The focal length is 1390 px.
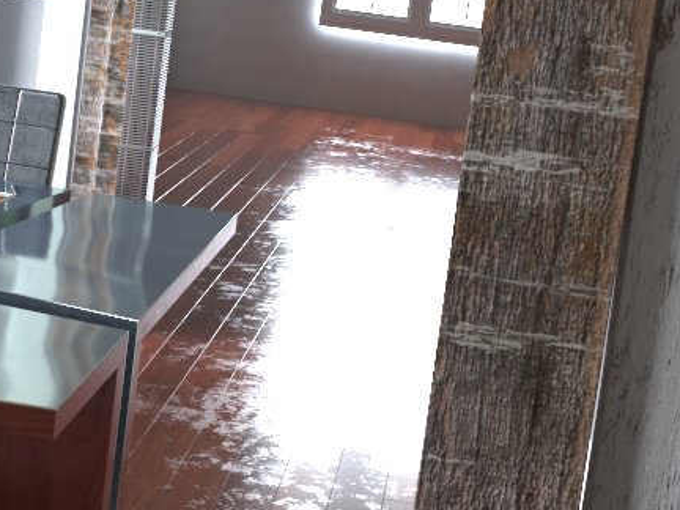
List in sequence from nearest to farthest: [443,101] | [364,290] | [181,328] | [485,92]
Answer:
[485,92], [181,328], [364,290], [443,101]

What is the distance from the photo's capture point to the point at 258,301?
5.68 metres

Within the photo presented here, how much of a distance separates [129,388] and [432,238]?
4242 millimetres

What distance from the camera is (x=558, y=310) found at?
4.93ft

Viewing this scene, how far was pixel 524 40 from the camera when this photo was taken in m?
1.44

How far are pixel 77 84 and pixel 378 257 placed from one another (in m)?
2.21

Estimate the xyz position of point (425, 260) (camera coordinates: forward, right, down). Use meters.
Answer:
(6.69, 0.41, 0.02)

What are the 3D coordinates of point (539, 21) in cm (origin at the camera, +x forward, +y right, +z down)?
(144, 21, -24)

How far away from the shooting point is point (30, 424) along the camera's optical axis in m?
2.49

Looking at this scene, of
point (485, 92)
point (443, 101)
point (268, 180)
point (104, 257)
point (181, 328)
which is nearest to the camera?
point (485, 92)

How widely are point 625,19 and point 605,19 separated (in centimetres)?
2

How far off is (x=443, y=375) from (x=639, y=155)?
32cm

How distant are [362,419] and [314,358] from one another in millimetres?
585

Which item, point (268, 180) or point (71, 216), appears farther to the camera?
point (268, 180)

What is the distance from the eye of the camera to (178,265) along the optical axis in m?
3.49

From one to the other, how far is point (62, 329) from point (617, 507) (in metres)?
1.58

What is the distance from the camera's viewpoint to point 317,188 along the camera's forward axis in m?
8.09

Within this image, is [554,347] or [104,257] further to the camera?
[104,257]

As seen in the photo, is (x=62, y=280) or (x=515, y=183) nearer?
(x=515, y=183)

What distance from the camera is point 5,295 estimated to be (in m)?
3.11

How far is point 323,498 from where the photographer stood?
3.90 meters

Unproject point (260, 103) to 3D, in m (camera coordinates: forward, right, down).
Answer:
(11.23, -0.64, -1.22)

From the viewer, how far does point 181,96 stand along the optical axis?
434 inches
